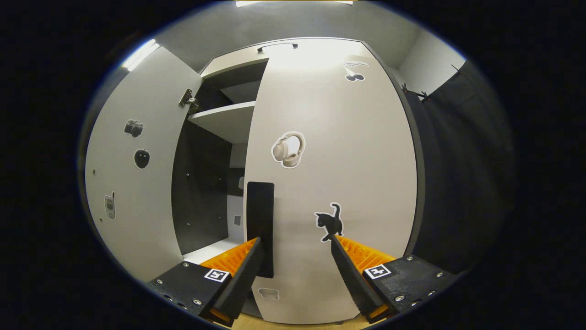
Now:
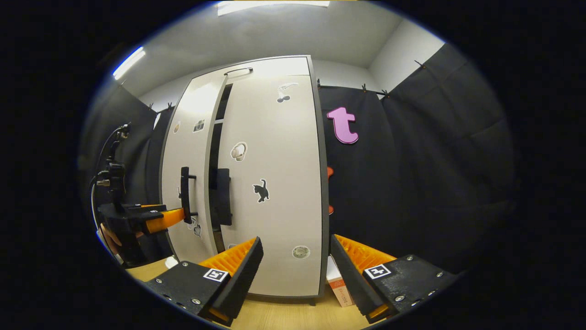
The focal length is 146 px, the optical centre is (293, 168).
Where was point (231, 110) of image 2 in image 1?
[272, 89]
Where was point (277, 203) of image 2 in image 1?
hidden
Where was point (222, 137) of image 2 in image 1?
[255, 126]
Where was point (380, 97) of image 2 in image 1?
[420, 99]
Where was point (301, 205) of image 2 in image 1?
[387, 241]
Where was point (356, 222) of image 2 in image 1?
hidden
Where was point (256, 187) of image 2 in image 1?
[323, 216]
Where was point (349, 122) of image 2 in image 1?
hidden
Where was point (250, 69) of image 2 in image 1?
[293, 44]
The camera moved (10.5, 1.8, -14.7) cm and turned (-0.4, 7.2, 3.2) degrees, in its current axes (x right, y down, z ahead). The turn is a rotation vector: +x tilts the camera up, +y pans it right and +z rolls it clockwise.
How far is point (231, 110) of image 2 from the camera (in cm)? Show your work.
In image 1: (272, 89)
Lens distortion: too large to triangulate
Depth by eye ≈ 37.2 cm
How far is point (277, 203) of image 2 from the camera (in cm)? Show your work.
In image 1: hidden, so can't triangulate
Depth by eye ≈ 31.9 cm
